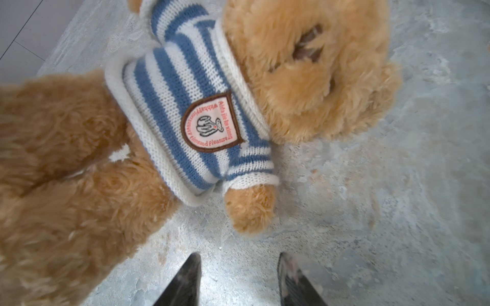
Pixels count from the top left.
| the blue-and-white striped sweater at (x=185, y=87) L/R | Left. |
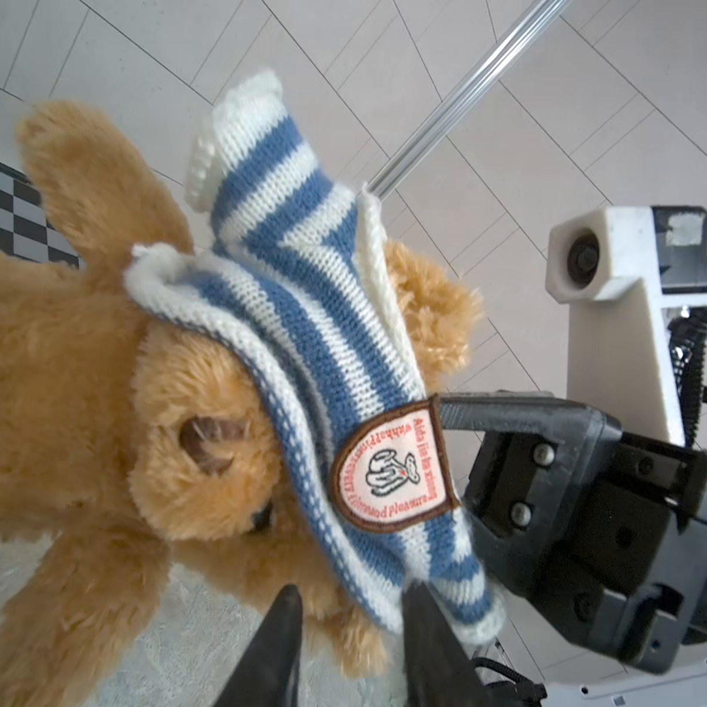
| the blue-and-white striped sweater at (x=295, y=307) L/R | Left. |
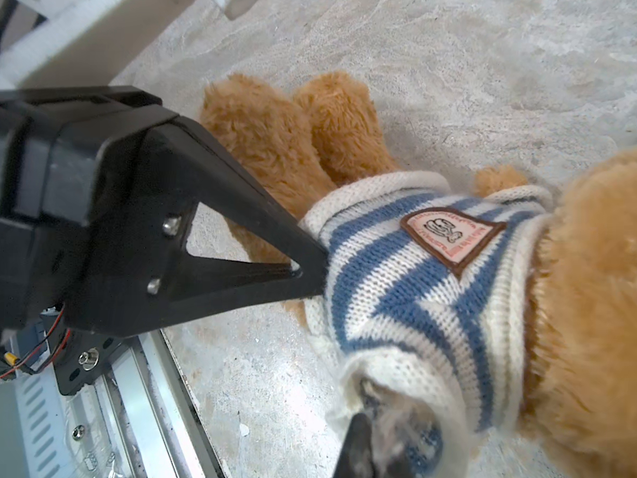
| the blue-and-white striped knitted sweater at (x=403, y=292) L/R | Right. |
